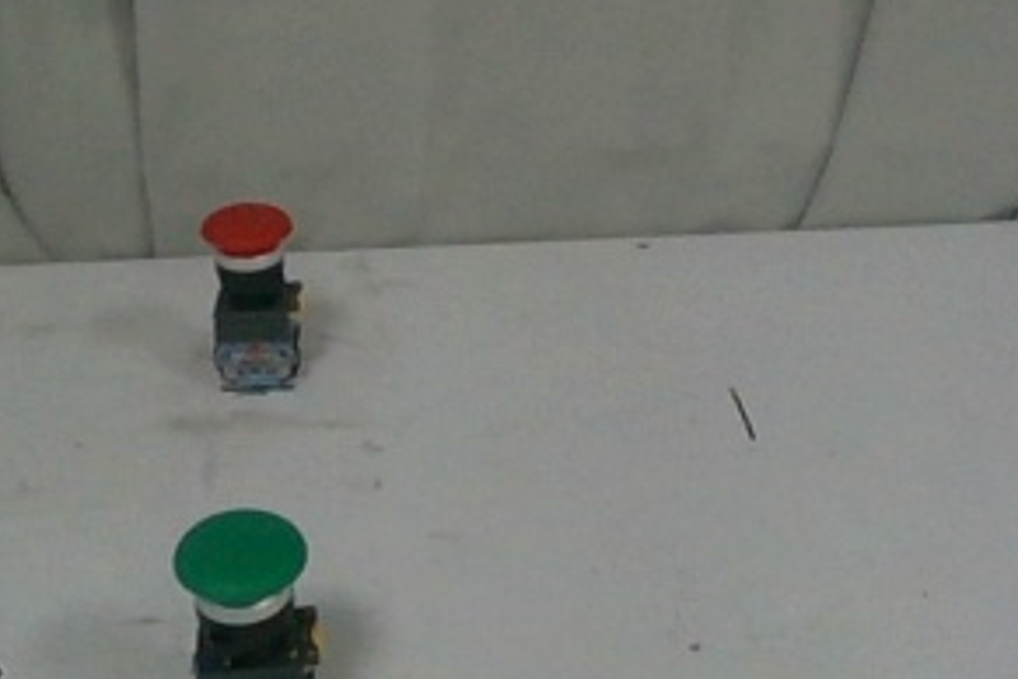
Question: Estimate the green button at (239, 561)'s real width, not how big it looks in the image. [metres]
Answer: 0.037 m.

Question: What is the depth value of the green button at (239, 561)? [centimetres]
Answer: 39.8 cm.

